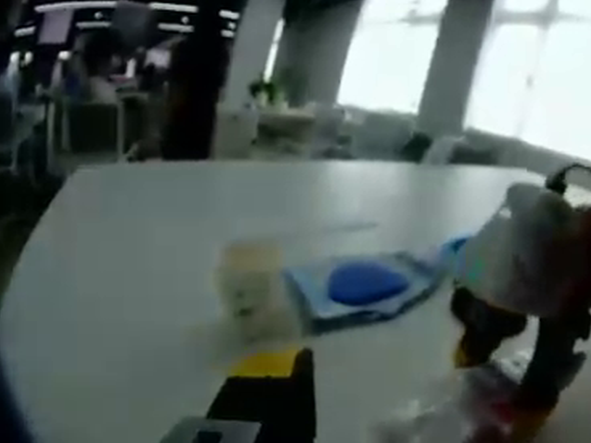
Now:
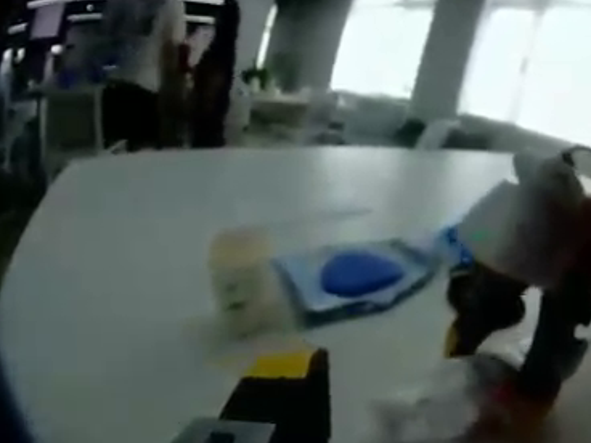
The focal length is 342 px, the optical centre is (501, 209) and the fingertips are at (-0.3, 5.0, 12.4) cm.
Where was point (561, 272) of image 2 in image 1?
[556, 301]
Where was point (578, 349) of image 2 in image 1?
[576, 362]
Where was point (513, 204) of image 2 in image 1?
[507, 238]
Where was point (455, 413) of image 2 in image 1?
[452, 428]
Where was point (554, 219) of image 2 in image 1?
[546, 252]
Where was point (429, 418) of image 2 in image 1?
[426, 434]
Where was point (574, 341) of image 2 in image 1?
[572, 354]
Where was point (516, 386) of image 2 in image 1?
[514, 399]
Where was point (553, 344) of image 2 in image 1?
[551, 358]
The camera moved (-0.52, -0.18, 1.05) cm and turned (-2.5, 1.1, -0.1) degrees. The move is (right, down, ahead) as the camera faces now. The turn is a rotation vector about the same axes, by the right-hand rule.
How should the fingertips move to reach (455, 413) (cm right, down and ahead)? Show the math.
Match in image 1: (452, 428)
Lens distortion: too large to triangulate
Depth ≈ 22.7 cm
Right of the camera ≈ -3.6 cm
Down from the camera ≈ 15.6 cm
Offset = (right, down, depth) − fingertips = (-3.6, 15.6, 22.7) − (-0.3, 5.0, 12.4) = (-3.3, 10.6, 10.3) cm
Between the fingers? no
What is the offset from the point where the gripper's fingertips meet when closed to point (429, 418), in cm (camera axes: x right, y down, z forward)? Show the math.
Match in image 1: (426, 434)
Lens distortion: too large to triangulate
Depth ≈ 22.7 cm
Right of the camera ≈ -5.7 cm
Down from the camera ≈ 16.3 cm
Offset = (right, down, depth) − fingertips = (-5.7, 16.3, 22.7) − (-0.3, 5.0, 12.4) = (-5.4, 11.3, 10.3) cm
Between the fingers? no
